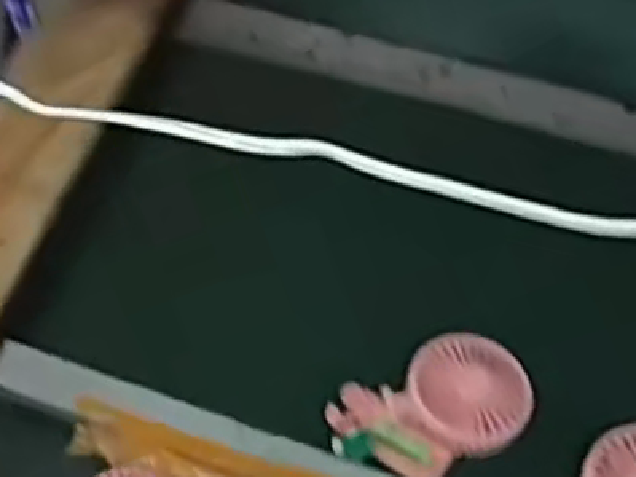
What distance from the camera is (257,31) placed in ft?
3.594

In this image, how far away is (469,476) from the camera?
1247 millimetres

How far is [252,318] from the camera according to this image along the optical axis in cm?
84.3

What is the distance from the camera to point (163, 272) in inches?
33.71

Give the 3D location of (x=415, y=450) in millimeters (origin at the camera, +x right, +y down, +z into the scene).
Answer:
(74, 162, 802)

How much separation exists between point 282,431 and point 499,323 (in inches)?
20.12

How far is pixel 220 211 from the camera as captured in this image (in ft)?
2.785

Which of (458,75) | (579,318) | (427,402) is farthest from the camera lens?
(579,318)

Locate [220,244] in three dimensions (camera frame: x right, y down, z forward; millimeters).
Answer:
(-79, 5, 849)

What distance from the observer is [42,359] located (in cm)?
84.0

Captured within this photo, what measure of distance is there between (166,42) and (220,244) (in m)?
0.286

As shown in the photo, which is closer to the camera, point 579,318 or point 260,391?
point 260,391

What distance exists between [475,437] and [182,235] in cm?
28.2

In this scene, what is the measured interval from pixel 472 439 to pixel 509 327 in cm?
49.1

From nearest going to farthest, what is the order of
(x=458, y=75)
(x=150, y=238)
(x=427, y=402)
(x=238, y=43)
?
(x=427, y=402) < (x=150, y=238) < (x=458, y=75) < (x=238, y=43)

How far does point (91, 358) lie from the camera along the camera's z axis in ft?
2.785

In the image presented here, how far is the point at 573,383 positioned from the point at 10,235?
0.681 m

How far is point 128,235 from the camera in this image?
2.824 feet

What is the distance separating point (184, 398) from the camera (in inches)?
32.78

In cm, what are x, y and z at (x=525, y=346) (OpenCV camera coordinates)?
(24.1, 12.7, 125.2)

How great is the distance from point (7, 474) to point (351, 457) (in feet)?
0.877

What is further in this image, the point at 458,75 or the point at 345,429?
the point at 458,75

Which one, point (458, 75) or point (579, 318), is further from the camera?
point (579, 318)
